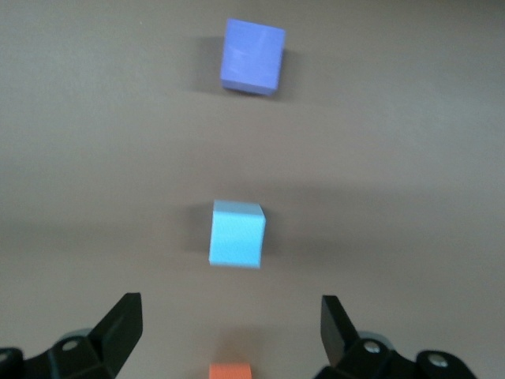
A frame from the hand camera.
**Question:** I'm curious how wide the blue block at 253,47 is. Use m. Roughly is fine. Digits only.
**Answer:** 0.06

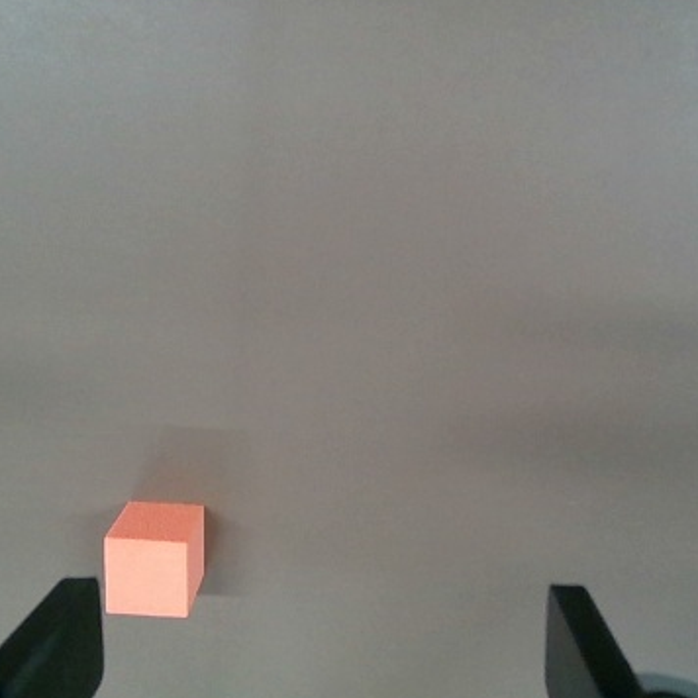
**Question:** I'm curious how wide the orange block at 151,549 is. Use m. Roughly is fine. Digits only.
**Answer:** 0.07

